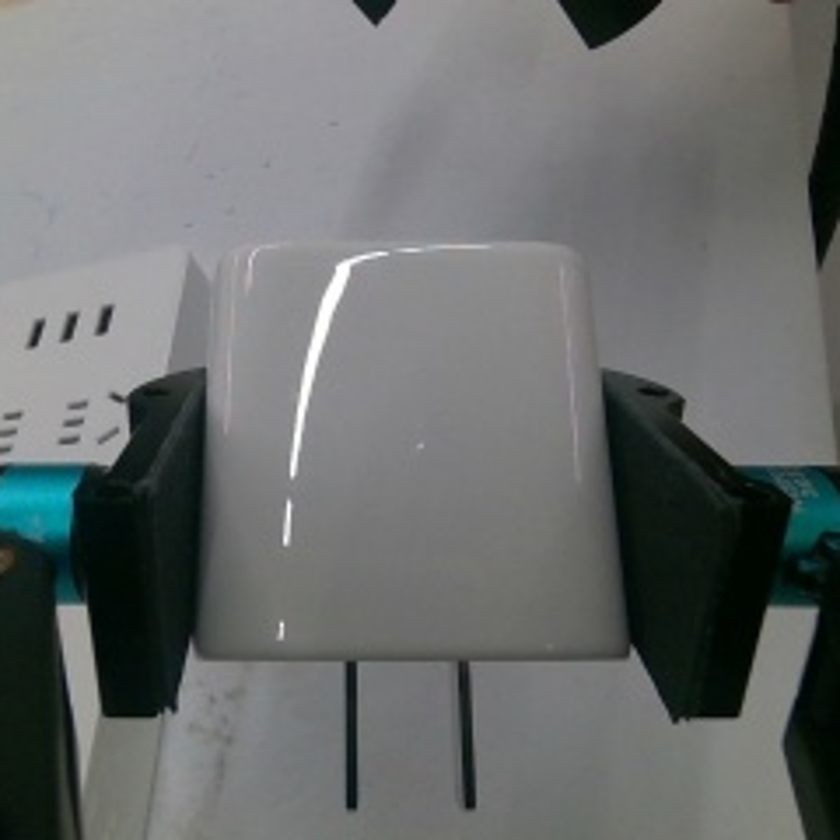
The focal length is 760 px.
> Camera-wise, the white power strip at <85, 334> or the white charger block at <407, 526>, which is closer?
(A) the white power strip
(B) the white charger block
(B) the white charger block
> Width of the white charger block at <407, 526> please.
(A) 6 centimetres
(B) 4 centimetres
(B) 4 centimetres
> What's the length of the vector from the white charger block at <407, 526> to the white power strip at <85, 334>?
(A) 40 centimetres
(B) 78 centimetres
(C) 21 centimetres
(C) 21 centimetres
